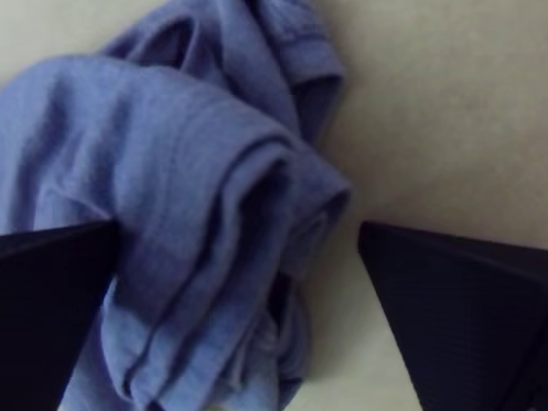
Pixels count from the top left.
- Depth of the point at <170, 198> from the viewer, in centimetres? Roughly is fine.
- 9 cm, roughly.
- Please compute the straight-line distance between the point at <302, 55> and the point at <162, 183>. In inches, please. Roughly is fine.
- About 2 in.
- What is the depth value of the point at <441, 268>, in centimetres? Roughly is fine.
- The depth is 7 cm.
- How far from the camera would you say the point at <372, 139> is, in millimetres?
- The camera is 115 mm from the point at <372, 139>.
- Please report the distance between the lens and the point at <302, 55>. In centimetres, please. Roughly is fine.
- Approximately 10 cm.
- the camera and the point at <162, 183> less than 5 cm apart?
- No
